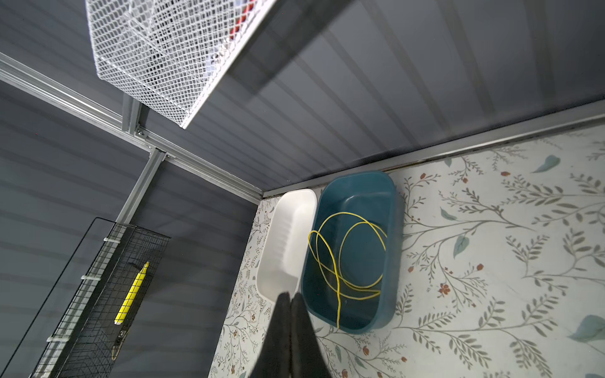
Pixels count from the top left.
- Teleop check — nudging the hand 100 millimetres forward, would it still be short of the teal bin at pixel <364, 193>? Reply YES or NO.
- YES
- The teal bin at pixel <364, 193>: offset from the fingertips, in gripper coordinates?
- 0.156 metres to the right; 0.126 metres down; 0.322 metres forward
